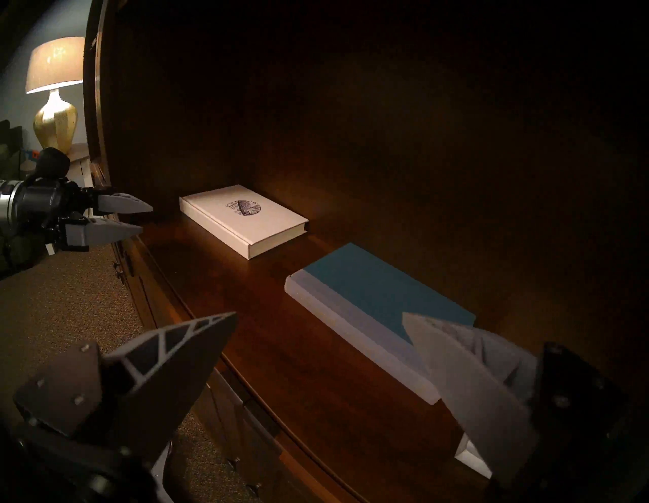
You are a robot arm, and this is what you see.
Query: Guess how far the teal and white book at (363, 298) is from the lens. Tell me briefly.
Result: About 0.341 meters from the camera.
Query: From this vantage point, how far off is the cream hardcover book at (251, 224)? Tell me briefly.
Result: Depth: 0.462 meters.
